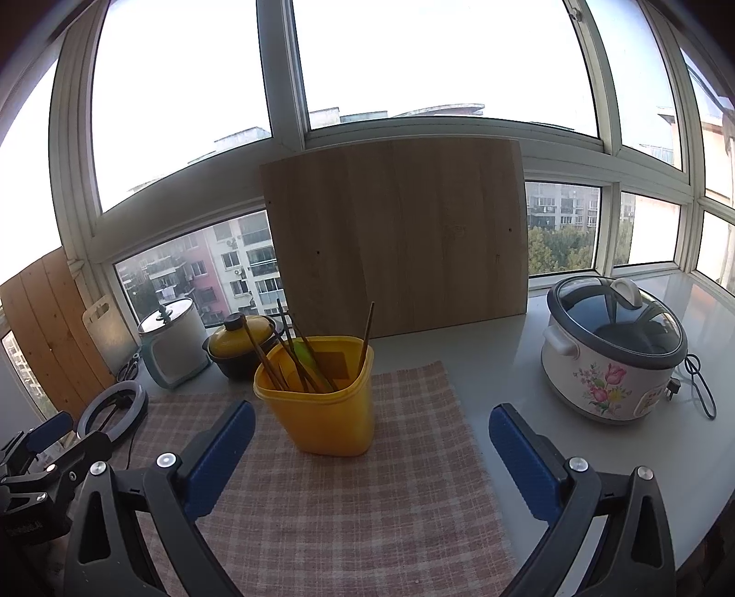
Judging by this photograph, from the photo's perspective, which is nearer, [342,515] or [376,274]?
[342,515]

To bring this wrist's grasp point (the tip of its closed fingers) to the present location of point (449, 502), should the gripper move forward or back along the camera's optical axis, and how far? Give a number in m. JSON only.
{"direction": "forward", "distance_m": 0.155}

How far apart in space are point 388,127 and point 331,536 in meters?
0.730

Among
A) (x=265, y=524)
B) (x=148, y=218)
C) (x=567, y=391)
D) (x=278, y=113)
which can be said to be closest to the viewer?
(x=265, y=524)

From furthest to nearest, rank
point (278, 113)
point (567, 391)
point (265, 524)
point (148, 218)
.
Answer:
1. point (148, 218)
2. point (278, 113)
3. point (567, 391)
4. point (265, 524)

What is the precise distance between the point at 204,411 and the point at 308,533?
33.8 cm

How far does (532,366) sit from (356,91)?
2.267 feet

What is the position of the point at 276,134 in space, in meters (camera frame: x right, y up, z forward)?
(-0.193, 0.379, 0.466)

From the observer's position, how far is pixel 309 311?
595 mm

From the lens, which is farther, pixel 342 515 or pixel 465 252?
pixel 465 252

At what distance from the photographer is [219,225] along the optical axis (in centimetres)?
61.3

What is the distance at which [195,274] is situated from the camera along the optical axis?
0.668 metres

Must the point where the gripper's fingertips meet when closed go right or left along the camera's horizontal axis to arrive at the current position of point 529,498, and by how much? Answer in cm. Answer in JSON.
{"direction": "right", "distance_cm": 5.1}

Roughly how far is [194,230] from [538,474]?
2.505 ft

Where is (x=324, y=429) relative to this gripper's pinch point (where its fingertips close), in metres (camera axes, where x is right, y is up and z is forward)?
(-0.058, -0.099, 0.198)

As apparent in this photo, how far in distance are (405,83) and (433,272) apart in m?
0.456

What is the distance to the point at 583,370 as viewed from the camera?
304 mm

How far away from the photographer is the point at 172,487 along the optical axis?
0.178 feet

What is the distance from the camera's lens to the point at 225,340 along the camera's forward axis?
518 millimetres

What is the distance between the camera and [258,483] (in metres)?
0.335

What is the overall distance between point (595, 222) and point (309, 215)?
0.854m

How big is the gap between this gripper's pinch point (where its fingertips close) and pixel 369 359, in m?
0.211

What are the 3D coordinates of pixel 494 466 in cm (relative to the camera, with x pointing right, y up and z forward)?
(16.6, -19.6, 31.4)

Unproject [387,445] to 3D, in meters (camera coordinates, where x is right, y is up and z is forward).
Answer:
(0.024, -0.181, 0.378)

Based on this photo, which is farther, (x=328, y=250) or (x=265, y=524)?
(x=328, y=250)

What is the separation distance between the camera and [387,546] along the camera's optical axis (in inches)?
9.63

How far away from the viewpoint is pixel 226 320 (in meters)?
0.533
